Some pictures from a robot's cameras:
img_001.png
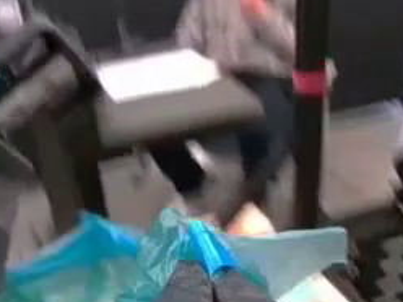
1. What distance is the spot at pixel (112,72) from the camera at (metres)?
1.42 m
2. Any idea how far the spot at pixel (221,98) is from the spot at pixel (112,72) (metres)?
0.40 m
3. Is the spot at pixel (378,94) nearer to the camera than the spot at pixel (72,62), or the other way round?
The spot at pixel (72,62)
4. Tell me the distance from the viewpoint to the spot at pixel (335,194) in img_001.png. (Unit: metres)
2.43 m
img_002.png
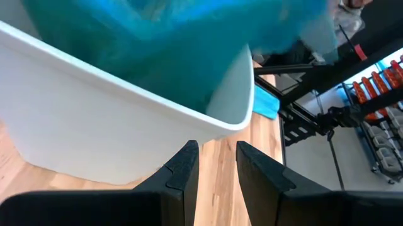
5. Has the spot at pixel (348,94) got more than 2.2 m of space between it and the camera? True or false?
True
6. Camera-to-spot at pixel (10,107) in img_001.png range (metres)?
0.26 m
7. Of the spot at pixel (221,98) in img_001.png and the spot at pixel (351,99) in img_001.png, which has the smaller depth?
The spot at pixel (221,98) in img_001.png
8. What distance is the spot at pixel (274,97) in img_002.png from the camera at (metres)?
0.76 m
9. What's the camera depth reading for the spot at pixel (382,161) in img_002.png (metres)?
2.59 m
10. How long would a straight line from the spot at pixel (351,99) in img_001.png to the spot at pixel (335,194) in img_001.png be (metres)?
0.89 m
